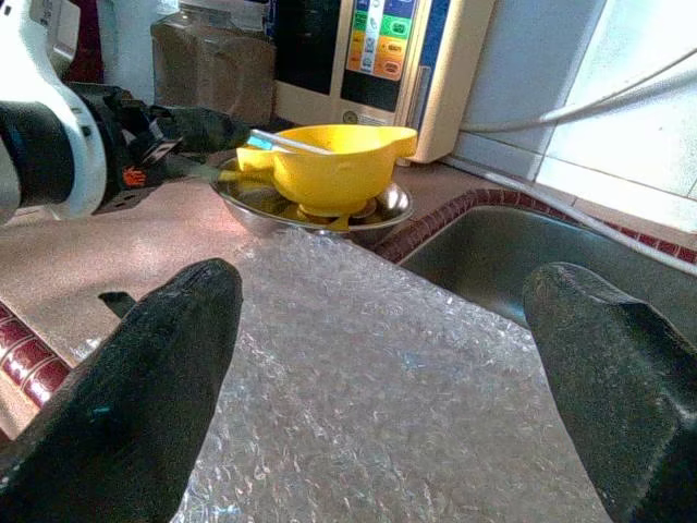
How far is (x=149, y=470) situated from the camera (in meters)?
0.062

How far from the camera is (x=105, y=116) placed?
20.0cm

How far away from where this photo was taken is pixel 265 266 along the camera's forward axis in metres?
0.222

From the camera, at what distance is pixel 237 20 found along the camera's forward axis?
45.2 centimetres

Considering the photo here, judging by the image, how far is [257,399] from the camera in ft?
0.525

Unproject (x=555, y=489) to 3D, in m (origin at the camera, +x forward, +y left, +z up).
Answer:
(0.142, -0.069, -0.077)

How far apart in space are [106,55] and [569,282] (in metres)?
0.628

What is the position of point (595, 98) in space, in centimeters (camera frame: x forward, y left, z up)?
(48.9, -28.1, 17.9)

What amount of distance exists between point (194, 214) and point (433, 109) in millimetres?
263

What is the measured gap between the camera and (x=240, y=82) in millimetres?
479

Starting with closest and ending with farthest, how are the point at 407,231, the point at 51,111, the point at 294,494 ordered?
the point at 294,494, the point at 51,111, the point at 407,231

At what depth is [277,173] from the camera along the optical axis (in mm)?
319

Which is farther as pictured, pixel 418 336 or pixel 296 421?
pixel 418 336

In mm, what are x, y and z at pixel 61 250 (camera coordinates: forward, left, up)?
(263, 173, 4)

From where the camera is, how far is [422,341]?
0.633ft

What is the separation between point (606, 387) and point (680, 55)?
534 millimetres

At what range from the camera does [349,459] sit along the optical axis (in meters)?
0.144

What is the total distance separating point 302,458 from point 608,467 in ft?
0.321

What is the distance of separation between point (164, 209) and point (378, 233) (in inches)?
6.39

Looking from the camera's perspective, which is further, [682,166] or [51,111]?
[682,166]

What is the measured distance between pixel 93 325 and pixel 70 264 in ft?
0.208

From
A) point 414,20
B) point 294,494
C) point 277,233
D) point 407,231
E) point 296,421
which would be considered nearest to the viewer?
point 294,494

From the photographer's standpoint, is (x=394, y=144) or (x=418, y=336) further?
(x=394, y=144)
